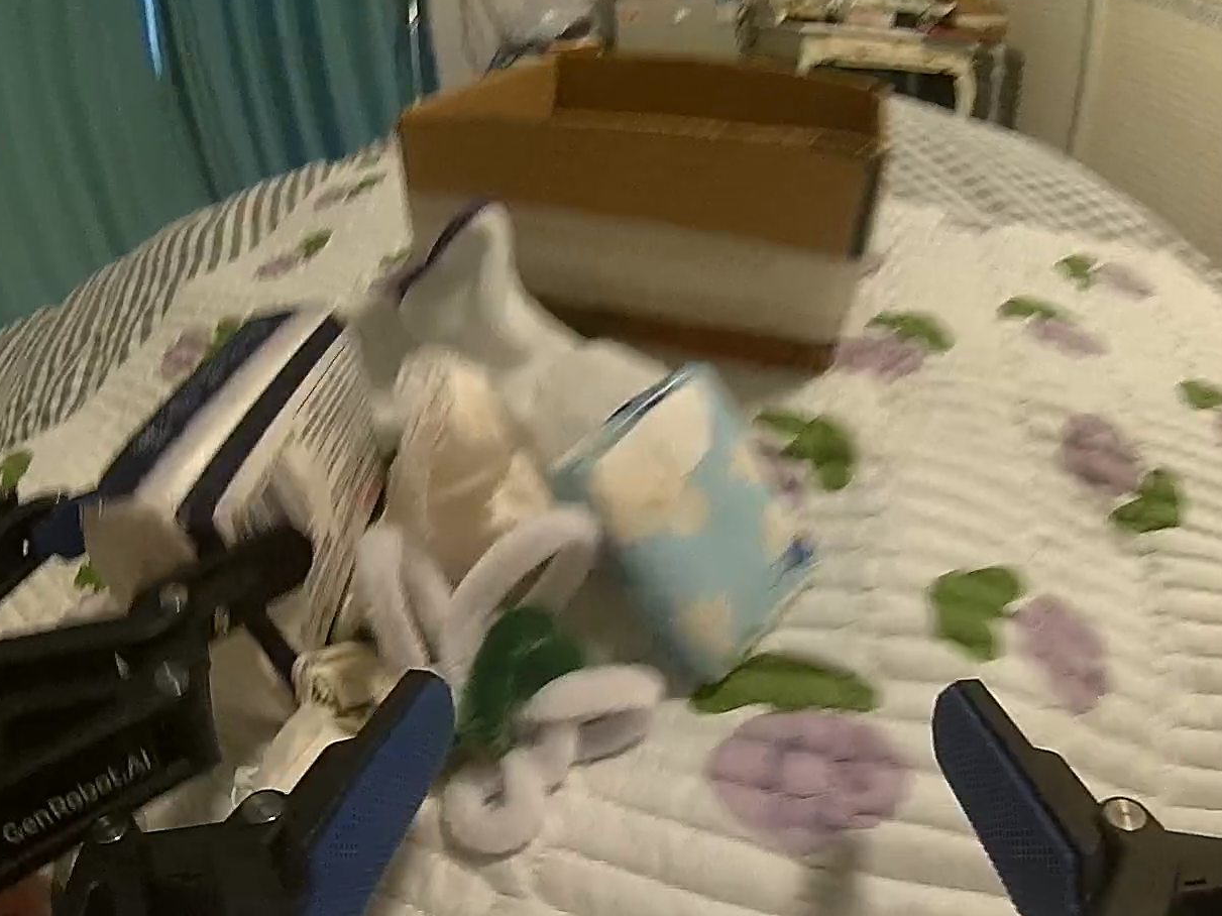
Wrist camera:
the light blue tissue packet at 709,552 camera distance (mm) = 163
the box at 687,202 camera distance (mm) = 225
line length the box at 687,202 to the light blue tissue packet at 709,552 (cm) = 14.6
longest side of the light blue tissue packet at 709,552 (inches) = 2.8
